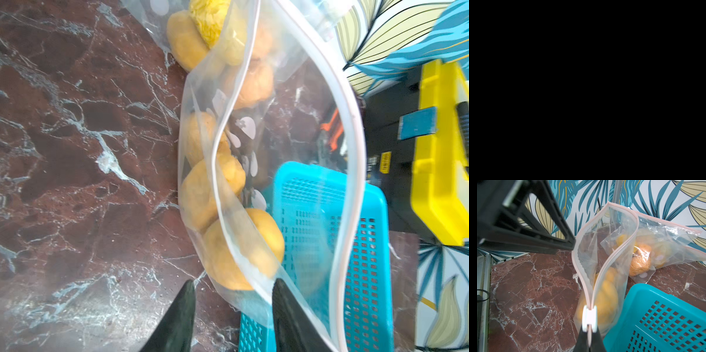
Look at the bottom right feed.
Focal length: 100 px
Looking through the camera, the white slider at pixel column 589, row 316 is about 86 millimeters away.
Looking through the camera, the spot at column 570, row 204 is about 494 millimeters away.
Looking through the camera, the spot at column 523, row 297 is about 282 millimeters away.
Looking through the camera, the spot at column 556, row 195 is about 430 millimeters away.
